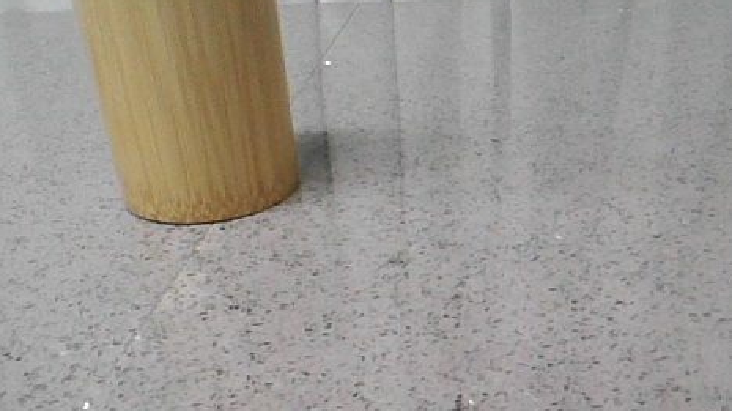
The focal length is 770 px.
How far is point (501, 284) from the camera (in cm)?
28.5
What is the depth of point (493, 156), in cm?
39.2
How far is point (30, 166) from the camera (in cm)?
40.8
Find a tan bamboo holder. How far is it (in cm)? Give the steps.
Location: (177, 8)
Opposite edges: (98, 83), (282, 57)
Apparent span = √((282 − 98)² + (83 − 57)²) = 186 px
True span ≈ 7.5 cm
Distance from the camera = focal length × true span / apparent span = 770 × 7.5 / 186 = 31.0 cm
